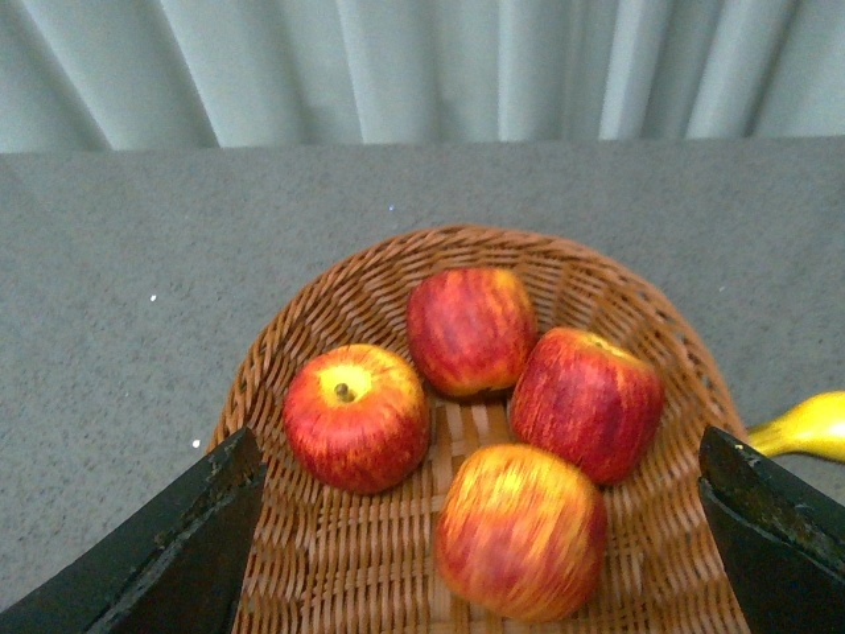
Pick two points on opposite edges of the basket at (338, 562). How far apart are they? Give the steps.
Real size ≈ 24.6 cm
Endpoints: (215, 429), (743, 429)
Size in the image = 743 − 215 = 528 px
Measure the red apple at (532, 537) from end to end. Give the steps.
Real size ≈ 6.5 cm
Endpoints: (445, 497), (600, 569)
Size in the image = √((600 − 445)² + (569 − 497)²) = 171 px
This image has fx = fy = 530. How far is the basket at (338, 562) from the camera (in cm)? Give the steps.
Distance = focal length × real size / size in the image = 530 × 24.6 / 528 = 24.7 cm
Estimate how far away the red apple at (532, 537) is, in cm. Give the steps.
Distance = focal length × real size / size in the image = 530 × 6.5 / 171 = 20.1 cm
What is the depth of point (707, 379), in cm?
25.2
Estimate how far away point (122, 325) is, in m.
0.41
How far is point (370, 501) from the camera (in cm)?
28.2
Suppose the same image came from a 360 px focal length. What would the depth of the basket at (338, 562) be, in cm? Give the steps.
Distance = focal length × real size / size in the image = 360 × 24.6 / 528 = 16.8 cm
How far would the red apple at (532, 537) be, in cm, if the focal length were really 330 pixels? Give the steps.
Distance = focal length × real size / size in the image = 330 × 6.5 / 171 = 12.5 cm
